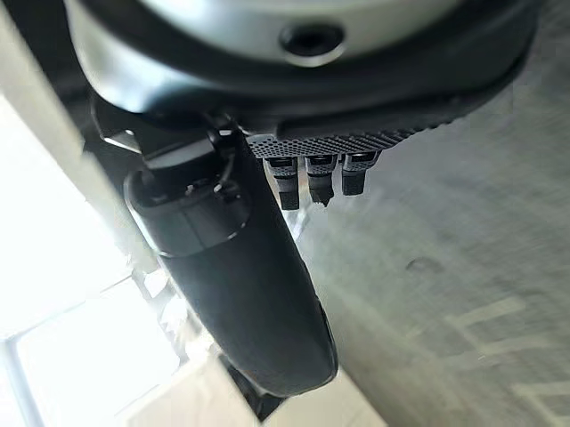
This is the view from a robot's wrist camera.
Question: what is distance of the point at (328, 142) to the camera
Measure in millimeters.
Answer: 90

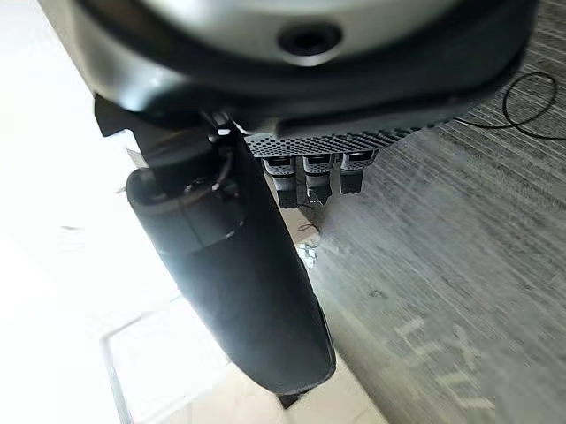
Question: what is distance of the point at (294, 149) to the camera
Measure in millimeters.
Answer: 101

